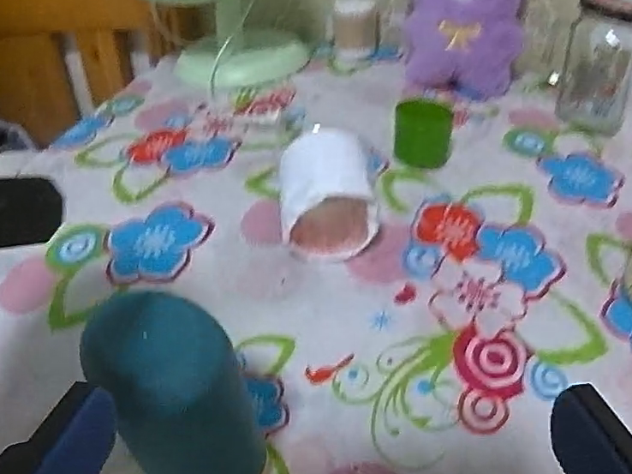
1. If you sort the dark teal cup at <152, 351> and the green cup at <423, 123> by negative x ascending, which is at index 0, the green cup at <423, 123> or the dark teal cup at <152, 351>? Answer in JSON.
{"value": "the green cup"}
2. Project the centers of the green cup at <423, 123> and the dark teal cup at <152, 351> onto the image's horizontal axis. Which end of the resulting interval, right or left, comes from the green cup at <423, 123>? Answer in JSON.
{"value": "right"}
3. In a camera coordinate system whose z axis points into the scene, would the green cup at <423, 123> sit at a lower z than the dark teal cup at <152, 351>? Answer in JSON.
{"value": "no"}
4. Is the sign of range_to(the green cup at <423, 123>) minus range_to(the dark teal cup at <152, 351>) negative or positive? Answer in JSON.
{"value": "positive"}
